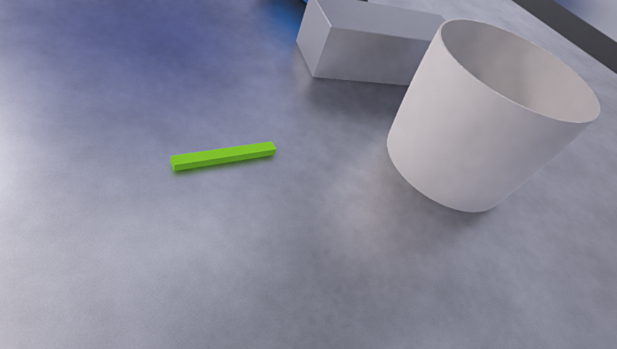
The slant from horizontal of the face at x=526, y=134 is 88°.
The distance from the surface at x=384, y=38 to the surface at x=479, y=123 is 16.9 cm.
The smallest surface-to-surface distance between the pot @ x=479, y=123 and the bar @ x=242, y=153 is 11.0 cm.
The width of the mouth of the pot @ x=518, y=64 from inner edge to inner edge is 13.2 cm.
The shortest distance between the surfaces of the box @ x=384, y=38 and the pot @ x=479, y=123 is 5.6 cm.
